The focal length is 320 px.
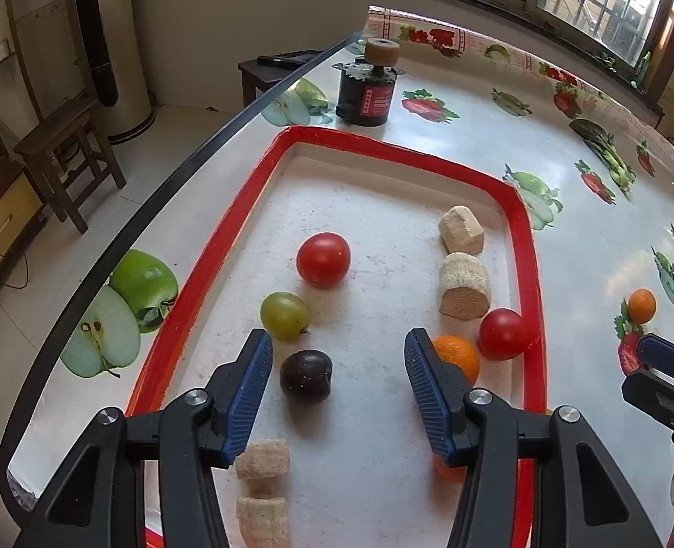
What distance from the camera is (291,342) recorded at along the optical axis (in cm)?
17.3

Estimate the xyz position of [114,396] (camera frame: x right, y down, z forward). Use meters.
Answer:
(-0.125, 0.071, 0.137)

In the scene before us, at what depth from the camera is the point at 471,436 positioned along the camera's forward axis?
68 mm

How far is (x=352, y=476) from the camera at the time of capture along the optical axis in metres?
0.138

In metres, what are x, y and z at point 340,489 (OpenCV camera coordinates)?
(0.002, 0.110, 0.133)

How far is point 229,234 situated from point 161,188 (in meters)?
0.096

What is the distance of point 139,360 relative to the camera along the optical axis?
15.3cm

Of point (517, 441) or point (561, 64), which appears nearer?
point (517, 441)

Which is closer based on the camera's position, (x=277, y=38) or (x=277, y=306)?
(x=277, y=306)

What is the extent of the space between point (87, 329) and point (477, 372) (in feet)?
0.724

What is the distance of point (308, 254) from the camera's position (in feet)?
0.581

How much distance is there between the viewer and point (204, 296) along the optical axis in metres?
0.170

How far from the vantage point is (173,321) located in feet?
0.475

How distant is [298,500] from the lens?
0.128m

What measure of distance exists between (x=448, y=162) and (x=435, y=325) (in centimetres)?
13.4

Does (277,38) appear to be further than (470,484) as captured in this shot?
Yes

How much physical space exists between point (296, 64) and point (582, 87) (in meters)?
0.952

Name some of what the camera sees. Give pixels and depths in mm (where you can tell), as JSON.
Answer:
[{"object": "red tomato", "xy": [323, 258], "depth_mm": 177}, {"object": "dark plum", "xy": [305, 376], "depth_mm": 143}, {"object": "red-rimmed tray", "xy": [527, 246], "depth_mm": 203}, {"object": "orange", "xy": [459, 356]}, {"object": "green grape-like fruit", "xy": [283, 308], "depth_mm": 161}, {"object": "black jar", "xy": [367, 92], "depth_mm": 271}]
